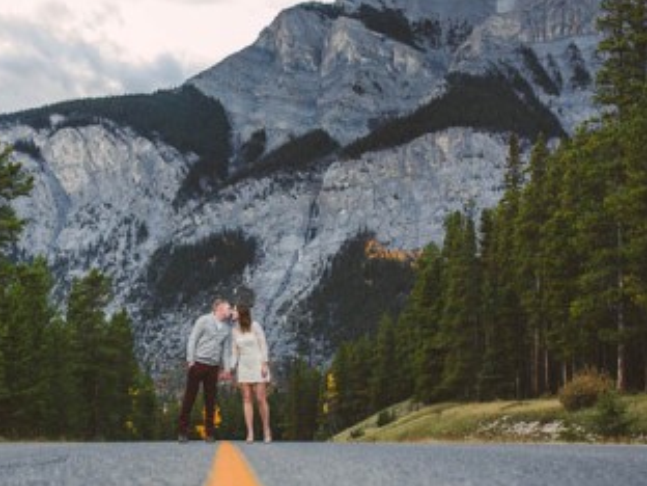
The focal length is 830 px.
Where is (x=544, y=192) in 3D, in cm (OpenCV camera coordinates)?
(1240, -297, 4898)

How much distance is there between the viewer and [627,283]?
3547 centimetres

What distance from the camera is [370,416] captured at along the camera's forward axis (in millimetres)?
81471

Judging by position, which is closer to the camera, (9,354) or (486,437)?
(486,437)

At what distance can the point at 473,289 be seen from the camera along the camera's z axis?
6052cm

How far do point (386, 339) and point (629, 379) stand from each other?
32542 millimetres

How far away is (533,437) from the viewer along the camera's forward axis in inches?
1110

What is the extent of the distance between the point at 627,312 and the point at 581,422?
13702mm

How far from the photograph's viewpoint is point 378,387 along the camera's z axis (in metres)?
80.2

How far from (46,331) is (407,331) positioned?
37.5 m

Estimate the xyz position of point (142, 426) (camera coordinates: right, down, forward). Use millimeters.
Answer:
(-15998, 16094, 73071)

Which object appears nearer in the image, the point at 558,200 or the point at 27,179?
the point at 27,179

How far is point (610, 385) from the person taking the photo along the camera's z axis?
3098cm

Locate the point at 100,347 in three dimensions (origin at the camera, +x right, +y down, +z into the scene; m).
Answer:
(-14.75, 6.94, 54.32)

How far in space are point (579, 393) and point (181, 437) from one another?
1997cm

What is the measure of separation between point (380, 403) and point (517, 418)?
163 feet

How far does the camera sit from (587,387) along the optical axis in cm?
2979

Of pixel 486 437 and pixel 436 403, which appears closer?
pixel 486 437

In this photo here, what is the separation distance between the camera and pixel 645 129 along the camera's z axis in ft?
113

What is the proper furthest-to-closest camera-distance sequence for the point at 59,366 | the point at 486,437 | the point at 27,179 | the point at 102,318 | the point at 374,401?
the point at 374,401 → the point at 102,318 → the point at 59,366 → the point at 27,179 → the point at 486,437

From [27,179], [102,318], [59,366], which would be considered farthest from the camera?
[102,318]

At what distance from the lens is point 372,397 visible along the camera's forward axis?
3185 inches

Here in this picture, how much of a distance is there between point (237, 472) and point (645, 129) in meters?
32.3
